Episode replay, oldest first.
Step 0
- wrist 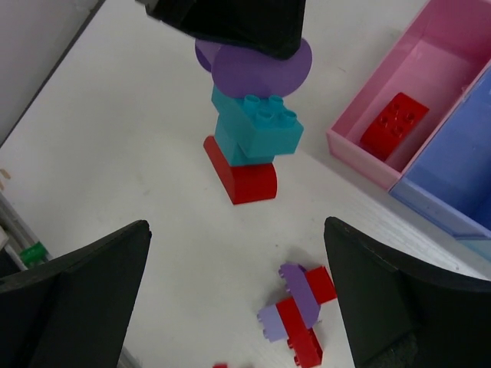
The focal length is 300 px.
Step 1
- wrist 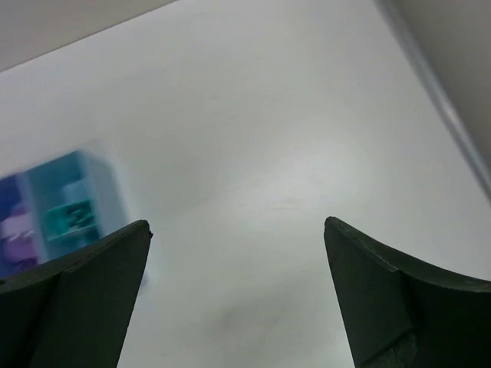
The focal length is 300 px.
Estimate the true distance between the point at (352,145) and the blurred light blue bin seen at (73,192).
14.2 inches
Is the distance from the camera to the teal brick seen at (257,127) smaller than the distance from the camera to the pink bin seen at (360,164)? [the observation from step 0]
yes
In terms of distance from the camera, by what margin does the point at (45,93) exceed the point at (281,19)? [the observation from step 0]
13.9 inches
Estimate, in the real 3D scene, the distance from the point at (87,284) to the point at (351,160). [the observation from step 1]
13.8 inches
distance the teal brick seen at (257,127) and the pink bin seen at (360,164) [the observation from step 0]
6.3 inches
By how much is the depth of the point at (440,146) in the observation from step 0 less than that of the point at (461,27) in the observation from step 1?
3.3 inches
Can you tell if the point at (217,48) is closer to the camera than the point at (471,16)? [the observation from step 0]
yes
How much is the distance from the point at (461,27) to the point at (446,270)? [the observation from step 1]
17.3 inches
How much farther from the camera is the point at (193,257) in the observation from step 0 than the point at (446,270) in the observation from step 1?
11.0 inches
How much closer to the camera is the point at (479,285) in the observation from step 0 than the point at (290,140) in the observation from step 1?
12.9 inches
